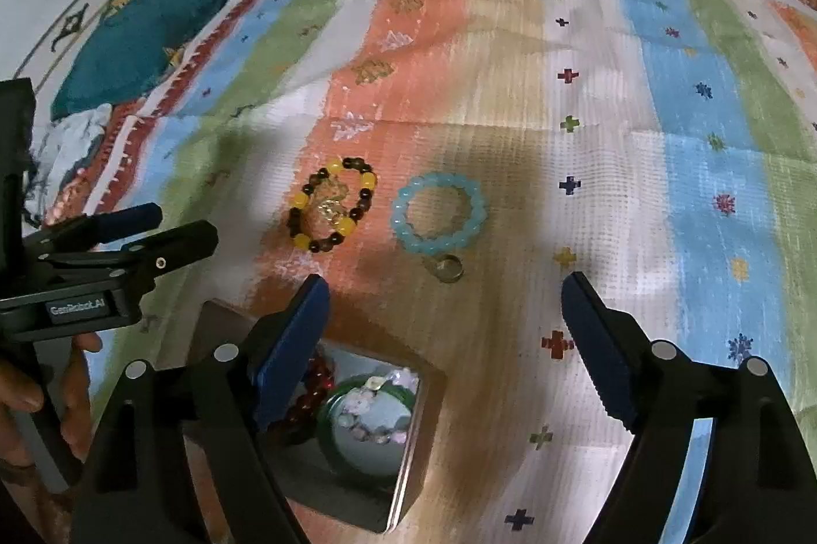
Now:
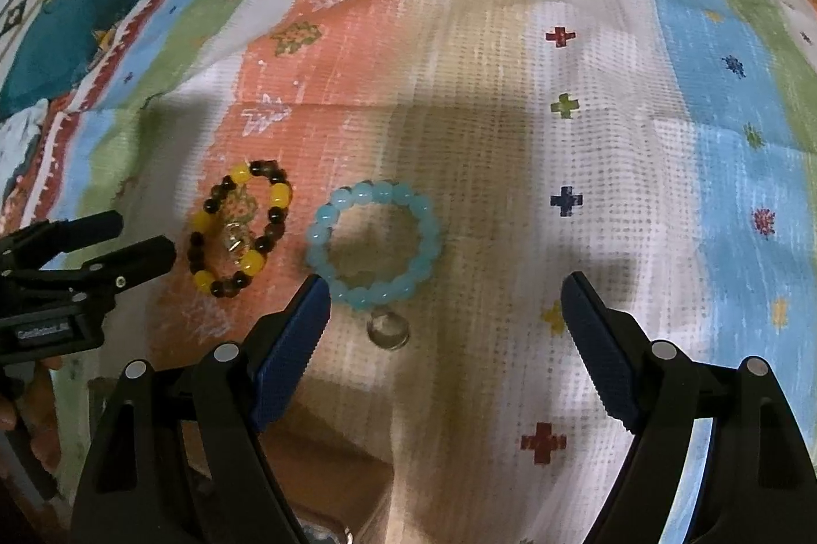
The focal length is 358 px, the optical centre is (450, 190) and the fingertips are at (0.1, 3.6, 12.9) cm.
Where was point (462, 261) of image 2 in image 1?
[500, 222]
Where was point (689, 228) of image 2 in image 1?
[658, 204]
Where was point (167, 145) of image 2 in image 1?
[258, 146]
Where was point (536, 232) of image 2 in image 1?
[549, 205]
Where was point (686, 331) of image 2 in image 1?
[658, 272]
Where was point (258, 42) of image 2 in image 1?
[341, 72]
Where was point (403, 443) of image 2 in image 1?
[456, 349]
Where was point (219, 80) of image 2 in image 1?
[307, 99]
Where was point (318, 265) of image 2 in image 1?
[398, 227]
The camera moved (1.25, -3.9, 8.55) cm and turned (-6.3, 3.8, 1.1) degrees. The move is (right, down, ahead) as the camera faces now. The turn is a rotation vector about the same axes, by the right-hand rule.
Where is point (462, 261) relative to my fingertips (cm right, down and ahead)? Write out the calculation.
In image 1: (500, 222)
Lens distortion: small
Corrected for the turn = (500, 222) rotated by (6.3, -3.8, -1.1) degrees = (476, 182)
Parallax in y = 182 - 261 = -79 px
Pixels from centre = 182 - 190 = -8 px
Depth = (focal length * move down - pixels from centre * move ahead) / parallax = (358 * (-3.9) - (-8) * 8.55) / (-79) = (-1396.2 - (-68.4)) / (-79) = -1327.8 / (-79) = 16.8 cm
Right of the camera = (x - centre x) * depth / focal length = (462 - 450) * 16.8 / 358 = 0.6 cm
Down from the camera = (y - centre y) * depth / focal length = (261 - 190) * 16.8 / 358 = 3.3 cm
From the fingertips = (right, down, depth) - fingertips = (0.6, 3.3, 16.8) - (0.1, 3.6, 12.9) = (0.5, -0.3, 3.9) cm
If I closed now, would that point be between the fingertips? no
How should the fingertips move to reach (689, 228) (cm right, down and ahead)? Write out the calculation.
In image 1: (658, 204)
Lens distortion: too large to triangulate
Depth by eye ≈ 15.8 cm
Right of the camera ≈ 12.6 cm
Down from the camera ≈ 2.0 cm
From the fingertips = (right, down, depth) - fingertips = (12.6, 2.0, 15.8) - (0.1, 3.6, 12.9) = (12.5, -1.6, 2.9) cm
If I closed now, would that point be between the fingertips? no
